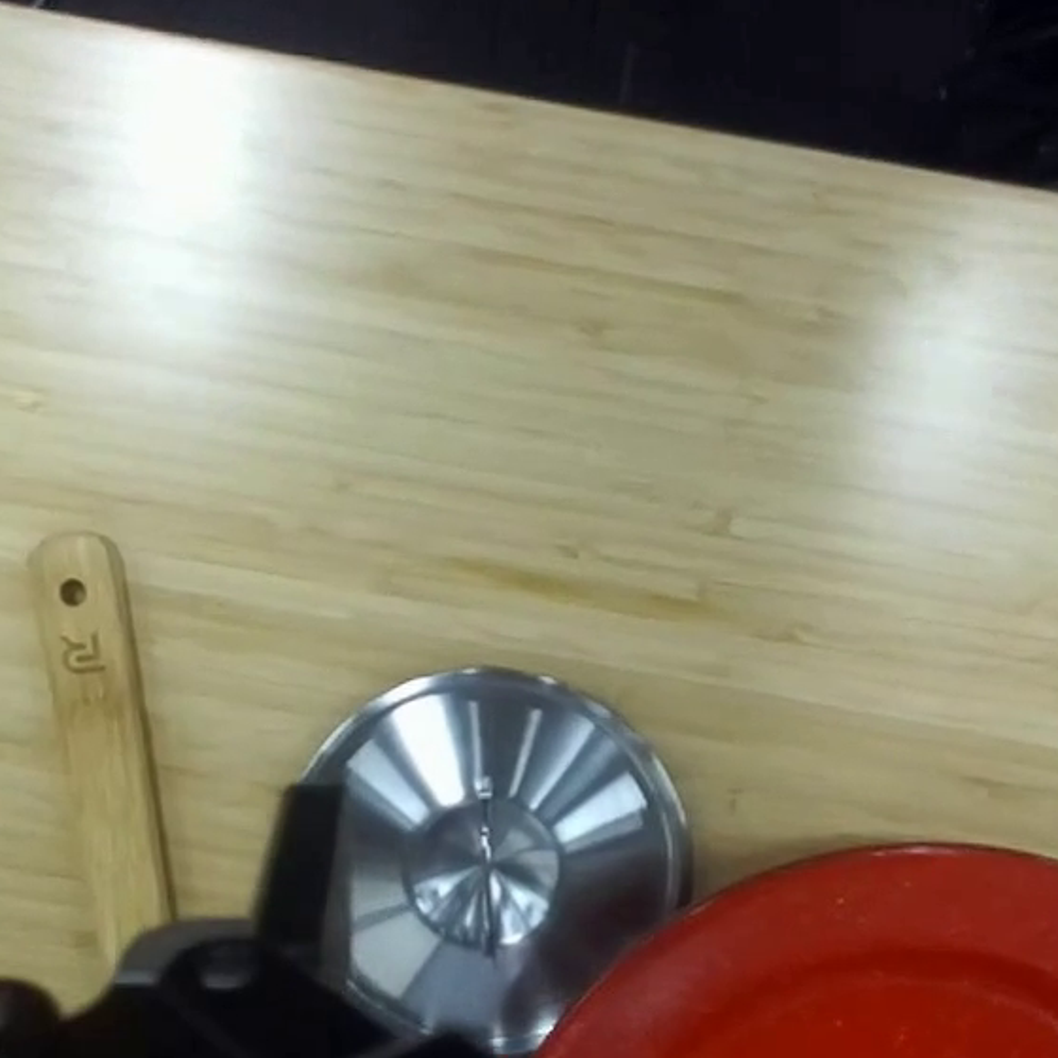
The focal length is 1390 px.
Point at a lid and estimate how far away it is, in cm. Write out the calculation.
Location: (497, 858)
Opposite edges: (348, 719), (597, 975)
Apparent size = √((597 - 348)² + (975 - 719)²) = 357 px
Real size ≈ 10.5 cm
Depth = focal length · real size / apparent size = 1390 · 10.5 / 357 = 40.9 cm
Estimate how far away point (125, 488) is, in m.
0.401
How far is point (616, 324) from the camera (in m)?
0.390
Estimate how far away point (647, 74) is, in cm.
115.4
